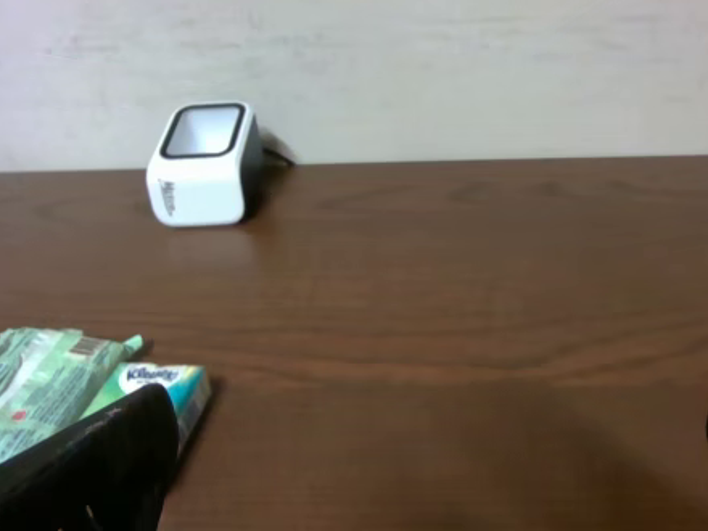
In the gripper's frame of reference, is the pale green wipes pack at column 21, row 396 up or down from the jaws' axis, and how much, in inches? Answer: 4.8 inches down
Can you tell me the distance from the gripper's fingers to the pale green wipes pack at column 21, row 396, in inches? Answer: 11.5 inches
